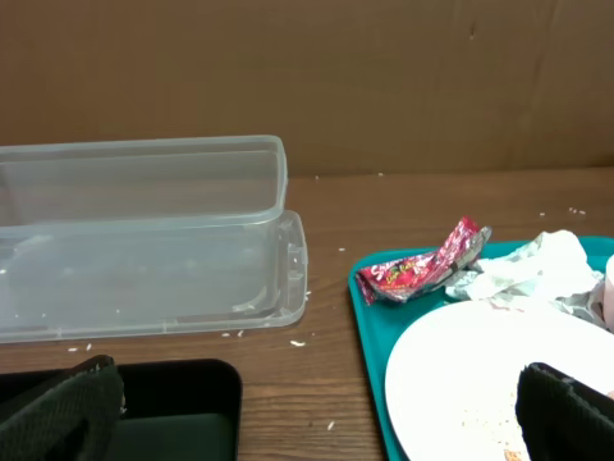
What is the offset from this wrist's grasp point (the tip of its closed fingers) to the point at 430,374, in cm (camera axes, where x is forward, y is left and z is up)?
(18.7, -8.3, -6.5)

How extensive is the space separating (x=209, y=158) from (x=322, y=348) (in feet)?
0.754

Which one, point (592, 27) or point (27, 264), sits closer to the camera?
point (27, 264)

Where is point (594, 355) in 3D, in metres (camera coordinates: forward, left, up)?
(0.289, -0.206, -0.090)

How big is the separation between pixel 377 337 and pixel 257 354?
0.095m

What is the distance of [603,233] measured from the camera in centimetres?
45.8

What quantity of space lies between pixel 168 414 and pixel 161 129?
16.45 inches

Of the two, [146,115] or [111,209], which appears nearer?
[111,209]

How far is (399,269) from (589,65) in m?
0.434

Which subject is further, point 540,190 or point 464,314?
point 540,190

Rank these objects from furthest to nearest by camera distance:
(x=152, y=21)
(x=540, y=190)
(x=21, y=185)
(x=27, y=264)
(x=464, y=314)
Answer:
(x=540, y=190)
(x=152, y=21)
(x=21, y=185)
(x=27, y=264)
(x=464, y=314)

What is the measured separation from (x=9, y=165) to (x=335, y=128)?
38.7cm

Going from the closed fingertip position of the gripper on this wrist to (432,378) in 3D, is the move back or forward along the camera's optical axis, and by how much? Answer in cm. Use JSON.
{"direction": "forward", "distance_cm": 18.6}

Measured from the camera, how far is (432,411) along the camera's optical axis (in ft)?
0.853

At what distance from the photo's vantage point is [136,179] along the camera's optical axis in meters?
0.449

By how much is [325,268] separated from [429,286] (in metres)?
0.106

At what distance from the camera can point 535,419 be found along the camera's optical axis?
87 millimetres

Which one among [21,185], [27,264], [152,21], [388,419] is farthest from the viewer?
[152,21]

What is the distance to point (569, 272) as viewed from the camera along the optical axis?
347 millimetres

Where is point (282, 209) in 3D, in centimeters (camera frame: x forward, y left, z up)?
(30.2, 1.8, 1.5)

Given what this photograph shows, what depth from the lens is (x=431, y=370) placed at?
0.285 m

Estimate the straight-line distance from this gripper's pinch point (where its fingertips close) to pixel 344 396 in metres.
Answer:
0.209

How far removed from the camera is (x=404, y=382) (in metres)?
0.272

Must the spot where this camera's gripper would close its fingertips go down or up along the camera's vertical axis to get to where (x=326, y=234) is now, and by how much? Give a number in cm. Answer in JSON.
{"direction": "up", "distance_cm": 2.9}

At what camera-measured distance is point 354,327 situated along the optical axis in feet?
1.129

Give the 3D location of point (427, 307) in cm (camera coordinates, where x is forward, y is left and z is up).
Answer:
(35.3, -10.4, -6.6)

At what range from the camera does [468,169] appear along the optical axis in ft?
2.035
